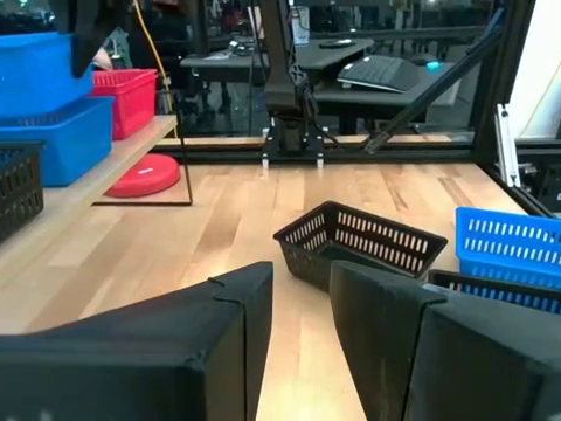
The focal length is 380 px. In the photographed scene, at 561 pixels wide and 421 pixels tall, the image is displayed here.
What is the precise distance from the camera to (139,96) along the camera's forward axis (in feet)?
1.666

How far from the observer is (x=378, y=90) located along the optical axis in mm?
1197

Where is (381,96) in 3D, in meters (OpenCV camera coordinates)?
(0.307, -0.347, 1.163)

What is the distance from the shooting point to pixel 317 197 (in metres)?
0.712

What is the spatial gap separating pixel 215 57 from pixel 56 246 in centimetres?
105.7

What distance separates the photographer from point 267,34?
639mm

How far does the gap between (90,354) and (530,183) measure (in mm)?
947

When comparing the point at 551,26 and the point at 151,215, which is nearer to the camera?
the point at 151,215

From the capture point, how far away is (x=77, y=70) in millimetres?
354

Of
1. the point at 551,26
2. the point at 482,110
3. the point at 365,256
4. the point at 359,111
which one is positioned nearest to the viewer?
the point at 365,256

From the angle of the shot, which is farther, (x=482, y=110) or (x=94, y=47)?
(x=482, y=110)

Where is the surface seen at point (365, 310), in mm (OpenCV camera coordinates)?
(18, 22, 82)

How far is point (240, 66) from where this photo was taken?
1.347 metres

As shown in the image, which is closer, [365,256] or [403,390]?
[403,390]

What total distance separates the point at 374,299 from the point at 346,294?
0.015 meters

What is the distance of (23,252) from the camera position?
25.3cm

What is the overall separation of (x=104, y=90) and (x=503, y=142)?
70.6 cm

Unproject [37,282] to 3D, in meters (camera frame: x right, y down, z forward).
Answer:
(-0.317, 0.094, 0.480)

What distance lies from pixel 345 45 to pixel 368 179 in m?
1.023

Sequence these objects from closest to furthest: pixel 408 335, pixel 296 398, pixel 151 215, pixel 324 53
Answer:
pixel 408 335 → pixel 296 398 → pixel 151 215 → pixel 324 53

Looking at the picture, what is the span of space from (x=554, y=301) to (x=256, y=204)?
45.8 cm

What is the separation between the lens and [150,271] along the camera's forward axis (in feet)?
1.643

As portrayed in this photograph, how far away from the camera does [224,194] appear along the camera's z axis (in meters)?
0.731
